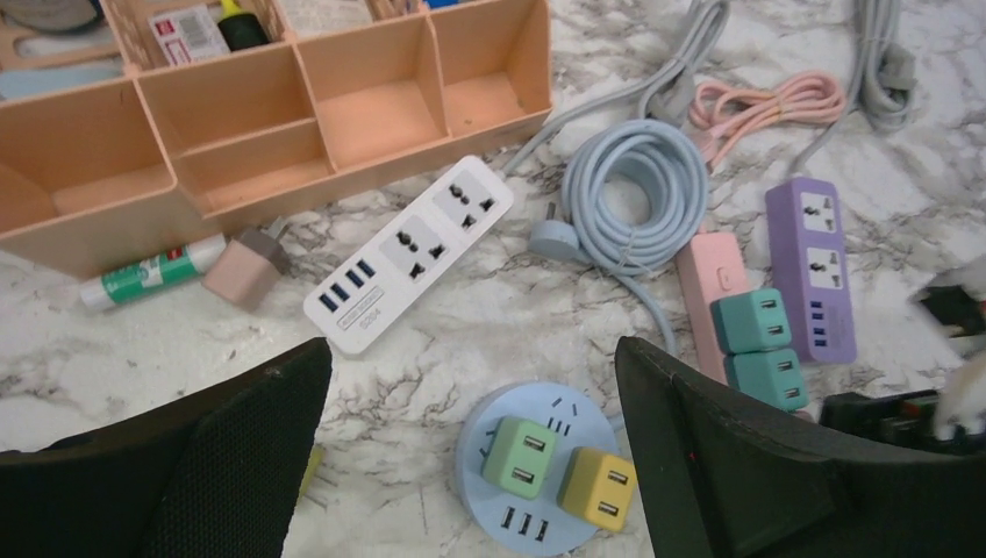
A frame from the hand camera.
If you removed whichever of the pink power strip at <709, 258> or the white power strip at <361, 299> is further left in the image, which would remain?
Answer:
the pink power strip
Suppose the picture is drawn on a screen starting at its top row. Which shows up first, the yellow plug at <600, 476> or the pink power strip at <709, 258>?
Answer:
the pink power strip
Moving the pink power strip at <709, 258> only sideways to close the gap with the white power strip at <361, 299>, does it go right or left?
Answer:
left
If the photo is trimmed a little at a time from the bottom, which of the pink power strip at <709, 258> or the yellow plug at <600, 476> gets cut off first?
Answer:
the yellow plug
